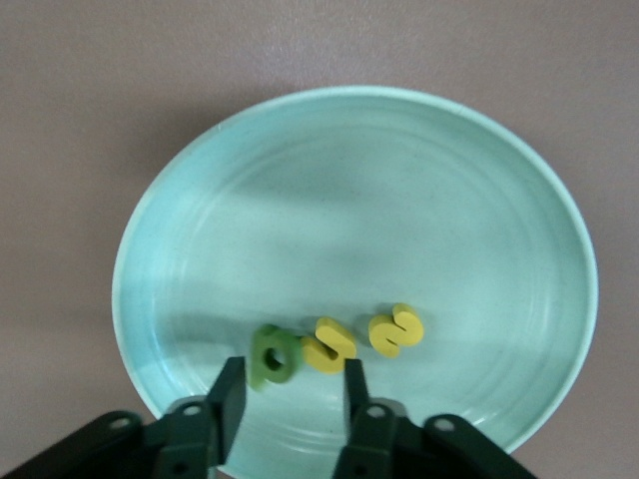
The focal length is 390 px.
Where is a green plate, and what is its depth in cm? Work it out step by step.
Location: (420, 221)
Edge pixels: (123, 237), (597, 285)
Apparent span = sqrt((597 - 123)^2 + (285 - 237)^2) = 476 px
Real span: about 18.3 cm
Depth = focal length * real span / apparent span = 390 * 18.3 / 476 = 15.0 cm
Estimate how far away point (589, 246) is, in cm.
14.1
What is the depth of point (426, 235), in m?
0.167
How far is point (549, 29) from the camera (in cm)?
14.2
